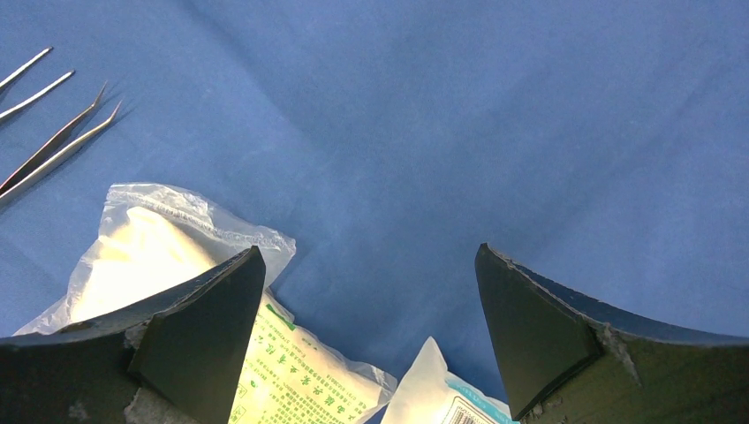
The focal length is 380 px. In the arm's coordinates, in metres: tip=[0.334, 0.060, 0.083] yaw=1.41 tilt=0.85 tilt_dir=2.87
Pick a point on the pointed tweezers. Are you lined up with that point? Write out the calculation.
Pointed tweezers: at (45, 159)
Spot straight below the gripper: (354, 237)
Error right in the image ≈ -0.164 m
Error up in the image ≈ 0.043 m
Image right, in the arm's axes = (cos(yaw), sin(yaw)) = (cos(1.41), sin(1.41)) = (0.160, 0.987)
Image up, in the arm's axes = (-sin(yaw), cos(yaw)) = (-0.987, 0.160)
Move = error right * image right + error up * image up = -0.164 * (0.160, 0.987) + 0.043 * (-0.987, 0.160) = (-0.069, -0.155) m
Goal = tip + move = (0.334, 0.060) + (-0.069, -0.155) = (0.265, -0.095) m
Length of the move = sqrt((-0.069)^2 + (-0.155)^2) = 0.170 m
Lined up (within 0.02 m)? 0.170 >= 0.02, so no
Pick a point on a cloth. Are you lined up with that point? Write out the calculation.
Cloth: at (406, 130)
Spot straight below the gripper: (354, 237)
Error right in the image ≈ 0.030 m
Error up in the image ≈ 0.061 m
Image right, in the arm's axes = (cos(yaw), sin(yaw)) = (cos(1.41), sin(1.41)) = (0.160, 0.987)
Image up, in the arm's axes = (-sin(yaw), cos(yaw)) = (-0.987, 0.160)
Move = error right * image right + error up * image up = 0.030 * (0.160, 0.987) + 0.061 * (-0.987, 0.160) = (-0.055, 0.039) m
Goal = tip + move = (0.334, 0.060) + (-0.055, 0.039) = (0.279, 0.099) m
Length of the move = sqrt((-0.055)^2 + 0.039^2) = 0.067 m
Lined up (within 0.02 m)? 0.067 >= 0.02, so no
